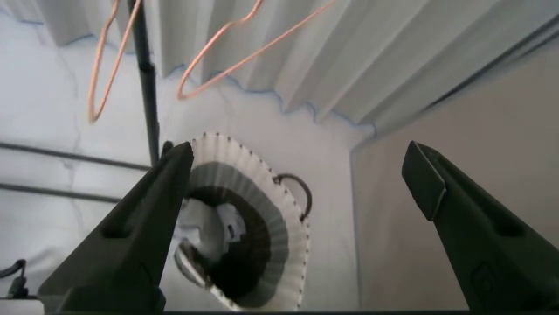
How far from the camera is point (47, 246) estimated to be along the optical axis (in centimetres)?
93.6

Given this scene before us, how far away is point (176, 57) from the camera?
1.23 meters

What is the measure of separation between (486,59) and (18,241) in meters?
1.75

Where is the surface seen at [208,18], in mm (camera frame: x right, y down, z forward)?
(-240, -492, 999)

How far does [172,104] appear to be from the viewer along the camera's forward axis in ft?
4.15

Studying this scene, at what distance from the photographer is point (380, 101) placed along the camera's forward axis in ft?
4.42

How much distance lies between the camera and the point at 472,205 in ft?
0.44

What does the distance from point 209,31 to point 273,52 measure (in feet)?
0.89

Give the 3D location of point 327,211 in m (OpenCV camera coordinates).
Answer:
(0.243, 0.251, 1.327)

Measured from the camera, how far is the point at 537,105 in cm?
78.1

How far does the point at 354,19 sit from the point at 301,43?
8.86 inches

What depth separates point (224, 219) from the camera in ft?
3.62

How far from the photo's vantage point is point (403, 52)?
1078 millimetres

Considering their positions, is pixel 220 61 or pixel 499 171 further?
pixel 220 61

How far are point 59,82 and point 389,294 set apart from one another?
1554 mm

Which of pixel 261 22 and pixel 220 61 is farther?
pixel 220 61

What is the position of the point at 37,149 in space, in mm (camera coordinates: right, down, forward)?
(-870, -31, 1021)

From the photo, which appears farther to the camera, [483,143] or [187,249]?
[483,143]

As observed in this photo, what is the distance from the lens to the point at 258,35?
3.592 ft

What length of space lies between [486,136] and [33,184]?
5.028 feet

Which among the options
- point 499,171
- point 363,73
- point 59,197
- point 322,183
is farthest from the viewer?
point 322,183

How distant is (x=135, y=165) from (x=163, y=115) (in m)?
0.25

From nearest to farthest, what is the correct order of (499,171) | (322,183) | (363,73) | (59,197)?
(499,171) → (59,197) → (363,73) → (322,183)
